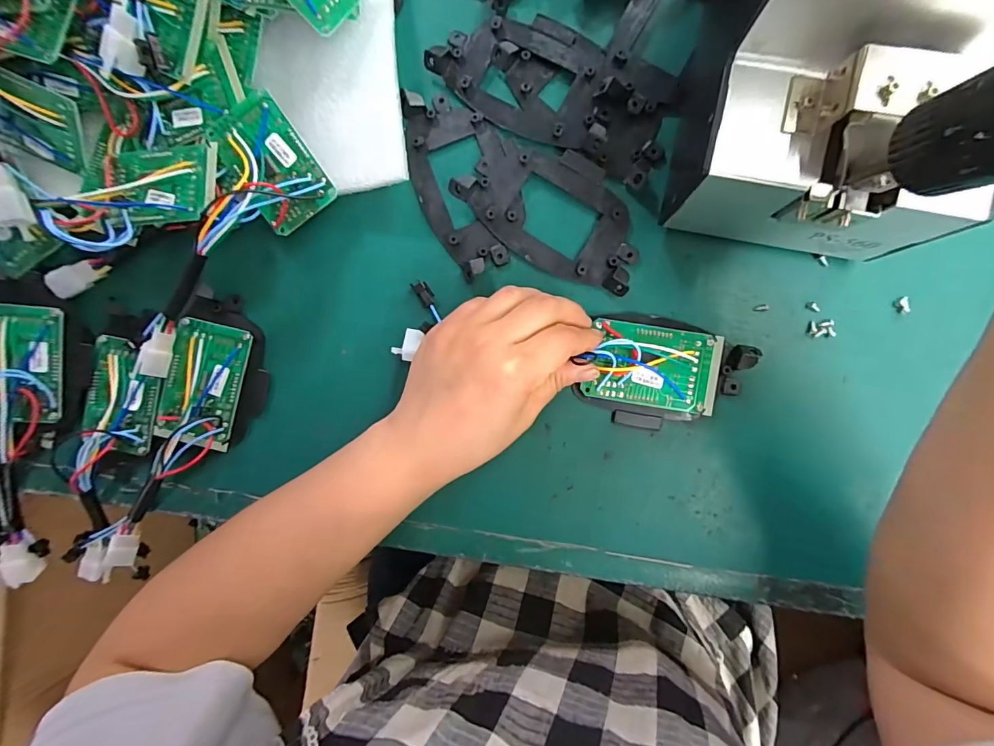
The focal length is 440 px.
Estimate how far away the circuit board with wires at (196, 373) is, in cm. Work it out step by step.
Endpoints: (241, 329), (212, 450)
True size ≈ 8.3 cm
Apparent size = √((241 − 212)² + (450 − 329)²) = 124 px
Depth = focal length × true size / apparent size = 440 × 8.3 / 124 = 29.5 cm
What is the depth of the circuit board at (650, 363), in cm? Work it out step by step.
Endpoints: (576, 386), (713, 409)
True size ≈ 8.5 cm
Apparent size = √((713 − 576)² + (409 − 386)²) = 139 px
Depth = focal length × true size / apparent size = 440 × 8.5 / 139 = 26.9 cm
